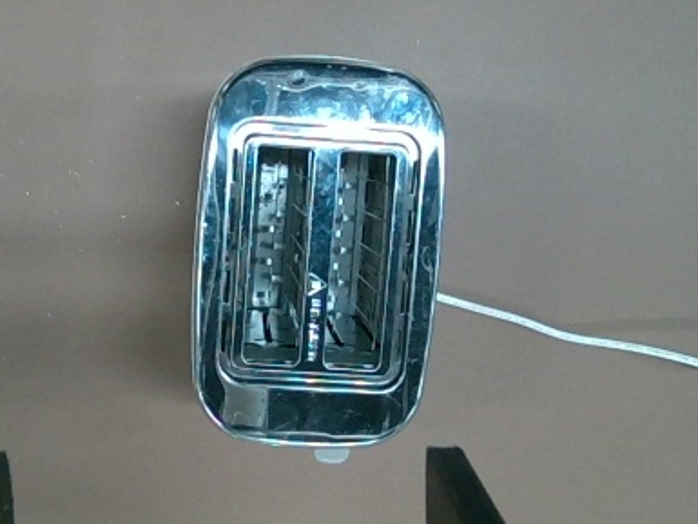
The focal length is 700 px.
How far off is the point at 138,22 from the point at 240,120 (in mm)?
222

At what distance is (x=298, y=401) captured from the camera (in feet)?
1.49

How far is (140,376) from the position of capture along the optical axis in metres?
0.61

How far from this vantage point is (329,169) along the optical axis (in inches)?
16.99

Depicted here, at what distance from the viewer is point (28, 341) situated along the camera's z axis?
594 mm

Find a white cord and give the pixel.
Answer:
[624, 345]

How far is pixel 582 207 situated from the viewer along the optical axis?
65.3cm

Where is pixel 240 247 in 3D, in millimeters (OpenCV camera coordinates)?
(-68, -9, 434)

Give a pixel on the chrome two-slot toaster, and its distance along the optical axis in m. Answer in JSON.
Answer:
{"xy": [319, 260], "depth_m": 0.439}

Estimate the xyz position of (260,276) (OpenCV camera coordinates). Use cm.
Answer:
(-6.1, 0.9, 47.9)

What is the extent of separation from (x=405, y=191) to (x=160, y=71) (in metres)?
0.26

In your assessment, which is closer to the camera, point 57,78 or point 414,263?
point 414,263

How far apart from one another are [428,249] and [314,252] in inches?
2.90

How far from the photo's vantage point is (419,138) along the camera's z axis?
439 mm

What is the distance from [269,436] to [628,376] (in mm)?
379

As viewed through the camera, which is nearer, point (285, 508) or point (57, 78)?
point (57, 78)

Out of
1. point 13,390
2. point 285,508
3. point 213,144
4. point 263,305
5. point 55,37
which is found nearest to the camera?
point 213,144

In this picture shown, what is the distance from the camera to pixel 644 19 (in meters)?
0.64

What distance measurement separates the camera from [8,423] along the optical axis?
1.977ft
